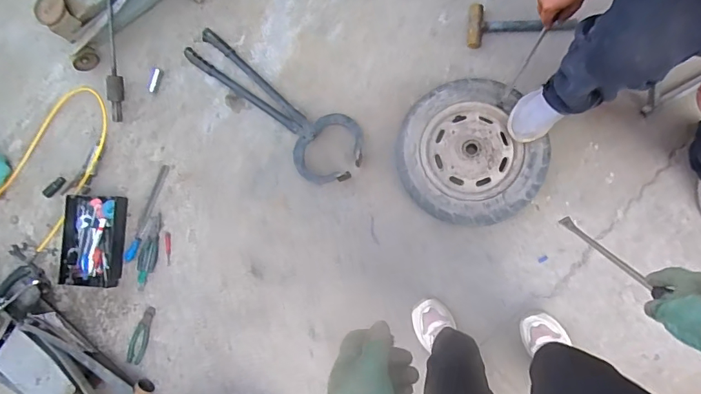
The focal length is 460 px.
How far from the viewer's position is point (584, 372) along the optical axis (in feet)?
2.333

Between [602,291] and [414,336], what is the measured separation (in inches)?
20.43

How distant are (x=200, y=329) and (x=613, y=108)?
1.325 meters

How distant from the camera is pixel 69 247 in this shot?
140.4 cm

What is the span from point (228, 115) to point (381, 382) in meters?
1.141

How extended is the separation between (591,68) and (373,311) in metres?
0.831

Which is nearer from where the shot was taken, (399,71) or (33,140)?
(399,71)

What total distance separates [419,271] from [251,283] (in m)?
0.503

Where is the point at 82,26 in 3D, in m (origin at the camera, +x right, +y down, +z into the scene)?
(-0.776, -0.493, 1.323)

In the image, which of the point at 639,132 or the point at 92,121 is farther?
the point at 92,121

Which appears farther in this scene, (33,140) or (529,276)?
(33,140)

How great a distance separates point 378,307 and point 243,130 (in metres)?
0.662

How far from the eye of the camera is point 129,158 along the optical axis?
4.674 feet

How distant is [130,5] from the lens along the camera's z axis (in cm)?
132.6

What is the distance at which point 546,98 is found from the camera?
115.4cm

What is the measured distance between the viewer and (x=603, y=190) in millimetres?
1230

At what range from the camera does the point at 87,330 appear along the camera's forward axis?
4.691 ft

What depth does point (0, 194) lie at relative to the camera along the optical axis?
1445mm

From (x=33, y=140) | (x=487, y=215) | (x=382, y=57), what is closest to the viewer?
(x=487, y=215)

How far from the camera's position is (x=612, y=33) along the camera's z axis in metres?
0.745

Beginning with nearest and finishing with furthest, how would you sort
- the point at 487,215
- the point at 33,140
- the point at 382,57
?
1. the point at 487,215
2. the point at 382,57
3. the point at 33,140

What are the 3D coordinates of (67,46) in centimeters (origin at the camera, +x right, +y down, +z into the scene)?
(-89.7, -47.8, 144.6)

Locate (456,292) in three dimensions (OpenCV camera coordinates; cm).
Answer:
(30.1, 27.0, 129.5)
